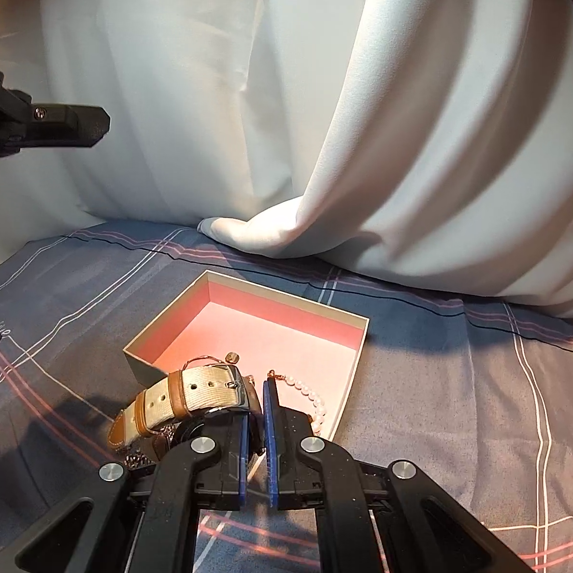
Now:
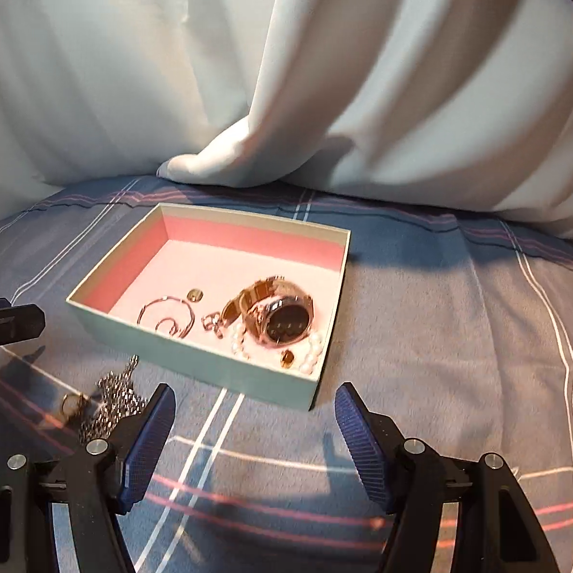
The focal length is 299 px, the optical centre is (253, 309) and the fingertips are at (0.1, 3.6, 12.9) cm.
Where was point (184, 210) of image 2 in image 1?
[229, 280]
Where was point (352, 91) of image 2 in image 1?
[387, 194]
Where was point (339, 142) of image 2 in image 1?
[369, 235]
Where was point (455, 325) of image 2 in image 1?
[447, 403]
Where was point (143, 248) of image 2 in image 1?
[189, 307]
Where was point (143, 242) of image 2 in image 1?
[189, 302]
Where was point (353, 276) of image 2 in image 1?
[368, 354]
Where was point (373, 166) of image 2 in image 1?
[396, 259]
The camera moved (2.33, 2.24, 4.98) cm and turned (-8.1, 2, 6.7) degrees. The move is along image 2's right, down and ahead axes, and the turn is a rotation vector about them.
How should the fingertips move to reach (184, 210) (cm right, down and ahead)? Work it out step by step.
Same point in image 1: (229, 280)
Lens distortion: too large to triangulate
Estimated depth ≈ 28.5 cm
Right of the camera ≈ -7.0 cm
Down from the camera ≈ -10.1 cm
From the fingertips = (right, down, depth) - fingertips = (-7.0, -10.1, 28.5) - (0.1, 3.6, 12.9) = (-7.1, -13.7, 15.6) cm
Is that point where the fingertips would close? no
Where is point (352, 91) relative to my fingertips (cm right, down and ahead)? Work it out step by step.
Same point in image 1: (387, 194)
Lens distortion: too large to triangulate
Estimated depth ≈ 19.7 cm
Right of the camera ≈ 8.6 cm
Down from the camera ≈ -19.0 cm
From the fingertips = (right, down, depth) - fingertips = (8.6, -19.0, 19.7) - (0.1, 3.6, 12.9) = (8.5, -22.6, 6.8) cm
Is that point where the fingertips would close? no
